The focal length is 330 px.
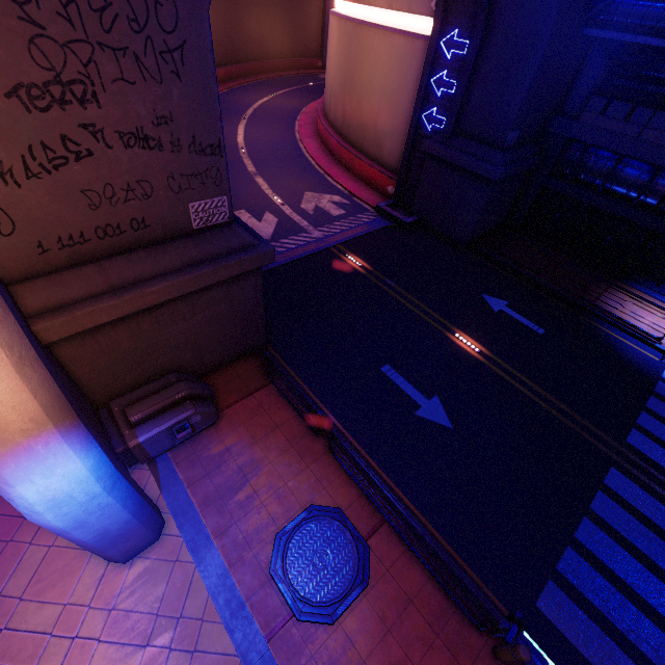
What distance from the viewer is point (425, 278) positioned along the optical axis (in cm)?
1555

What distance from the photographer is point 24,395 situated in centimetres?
420

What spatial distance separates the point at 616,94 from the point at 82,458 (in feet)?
72.0

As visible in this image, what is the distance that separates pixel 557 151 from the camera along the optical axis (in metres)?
16.4

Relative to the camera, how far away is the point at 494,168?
14828 millimetres

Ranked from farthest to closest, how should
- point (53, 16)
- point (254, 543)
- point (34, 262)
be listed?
point (254, 543) → point (34, 262) → point (53, 16)

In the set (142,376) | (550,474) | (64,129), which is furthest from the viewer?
(550,474)

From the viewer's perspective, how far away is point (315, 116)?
106ft

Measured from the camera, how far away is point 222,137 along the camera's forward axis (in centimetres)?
694

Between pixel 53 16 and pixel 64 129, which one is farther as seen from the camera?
pixel 64 129

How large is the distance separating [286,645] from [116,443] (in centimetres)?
543

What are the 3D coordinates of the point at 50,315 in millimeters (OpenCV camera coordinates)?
(-5352, -325, 6309)

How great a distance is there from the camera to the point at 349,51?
2114 cm

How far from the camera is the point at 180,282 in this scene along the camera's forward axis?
752 cm

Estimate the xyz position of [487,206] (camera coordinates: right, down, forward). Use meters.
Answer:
(7.75, -6.30, 16.59)

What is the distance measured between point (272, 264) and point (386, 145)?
37.9 feet

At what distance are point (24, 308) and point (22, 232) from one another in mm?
1393

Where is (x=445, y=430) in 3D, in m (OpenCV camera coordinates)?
(3.44, 2.99, 10.13)

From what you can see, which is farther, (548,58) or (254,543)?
(548,58)

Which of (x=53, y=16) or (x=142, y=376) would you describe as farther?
(x=142, y=376)

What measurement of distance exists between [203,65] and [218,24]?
140 ft

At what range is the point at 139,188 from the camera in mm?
6504

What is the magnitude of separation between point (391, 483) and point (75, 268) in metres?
8.81
